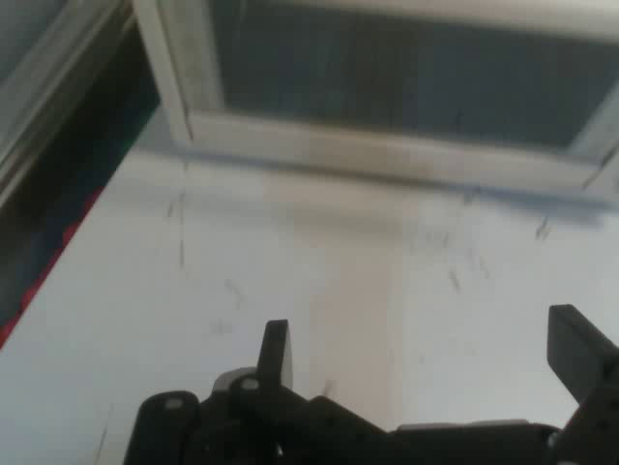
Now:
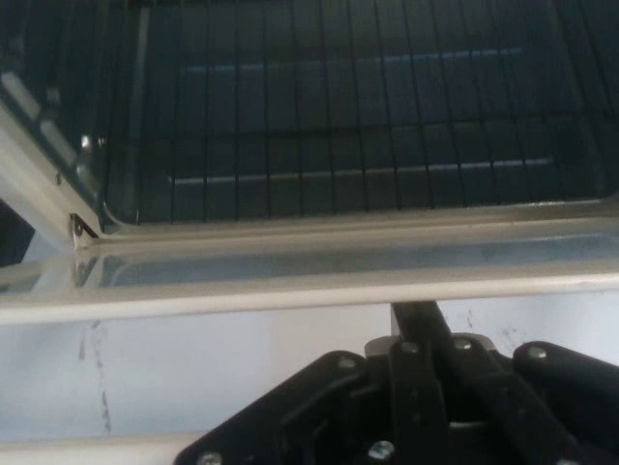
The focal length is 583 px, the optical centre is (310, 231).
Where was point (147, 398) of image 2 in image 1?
[215, 249]
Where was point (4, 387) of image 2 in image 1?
[117, 224]
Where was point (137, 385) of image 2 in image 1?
[210, 240]
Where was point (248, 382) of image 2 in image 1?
[285, 252]
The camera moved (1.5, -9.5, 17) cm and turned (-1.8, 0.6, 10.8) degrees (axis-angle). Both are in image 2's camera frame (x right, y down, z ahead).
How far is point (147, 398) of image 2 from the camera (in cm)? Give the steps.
Same point in image 1: (215, 249)
Lens distortion: small
Corrected for the turn = (215, 249) rotated by (1.8, -0.6, -10.8) degrees = (212, 249)
Parallax in y = 249 − 398 = -149 px
Pixels from centre = 249 − 231 = 18 px
Depth = (focal length × move down − pixels from centre × move ahead) ÷ parallax = (583 × (-9.5) − 18 × 17) ÷ (-149) = (-5538.5 − 306) ÷ (-149) = -5844.5 ÷ (-149) = 39.2 cm
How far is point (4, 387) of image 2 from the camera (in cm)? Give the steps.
Same point in image 1: (117, 224)
Lens distortion: small
Corrected for the turn = (117, 224) rotated by (1.8, -0.6, -10.8) degrees = (111, 243)
Parallax in y = 243 − 387 = -144 px
Pixels from centre = 243 − 231 = 12 px
Depth = (focal length × move down − pixels from centre × move ahead) ÷ parallax = (583 × (-9.5) − 12 × 17) ÷ (-144) = (-5538.5 − 204) ÷ (-144) = -5742.5 ÷ (-144) = 39.9 cm
